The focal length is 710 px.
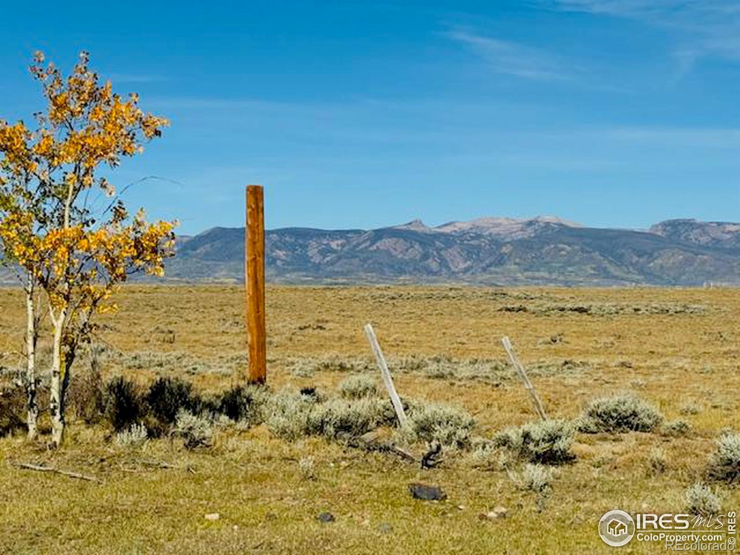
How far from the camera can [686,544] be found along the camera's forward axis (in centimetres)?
831

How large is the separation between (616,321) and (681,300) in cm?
2518

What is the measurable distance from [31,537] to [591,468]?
28.2 ft

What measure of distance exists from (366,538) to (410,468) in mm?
3470

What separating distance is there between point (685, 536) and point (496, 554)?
2403mm

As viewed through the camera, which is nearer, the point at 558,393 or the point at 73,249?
the point at 73,249

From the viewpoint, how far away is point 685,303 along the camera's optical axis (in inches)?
2586

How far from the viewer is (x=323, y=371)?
25.0 meters

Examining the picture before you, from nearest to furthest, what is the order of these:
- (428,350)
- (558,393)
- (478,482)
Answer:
1. (478,482)
2. (558,393)
3. (428,350)

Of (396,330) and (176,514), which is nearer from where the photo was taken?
(176,514)

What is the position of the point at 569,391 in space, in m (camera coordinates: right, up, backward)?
(5.87, -3.35, -20.91)

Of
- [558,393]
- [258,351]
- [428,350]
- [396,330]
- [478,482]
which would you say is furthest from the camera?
[396,330]

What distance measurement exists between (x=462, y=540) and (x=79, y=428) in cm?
868

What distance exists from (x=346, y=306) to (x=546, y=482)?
55.6 m

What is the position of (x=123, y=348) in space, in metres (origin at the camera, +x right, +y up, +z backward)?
(-10.96, -3.15, -31.50)

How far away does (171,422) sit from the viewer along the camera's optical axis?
1445 centimetres

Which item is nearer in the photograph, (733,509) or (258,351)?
(733,509)

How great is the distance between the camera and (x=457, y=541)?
8406 millimetres

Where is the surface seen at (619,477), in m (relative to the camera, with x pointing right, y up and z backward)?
(4.00, -3.21, -11.37)

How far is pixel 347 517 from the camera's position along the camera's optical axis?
9.33 metres

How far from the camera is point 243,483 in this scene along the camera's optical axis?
10945 mm

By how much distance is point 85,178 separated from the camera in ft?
41.4

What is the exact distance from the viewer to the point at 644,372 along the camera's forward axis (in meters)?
25.9
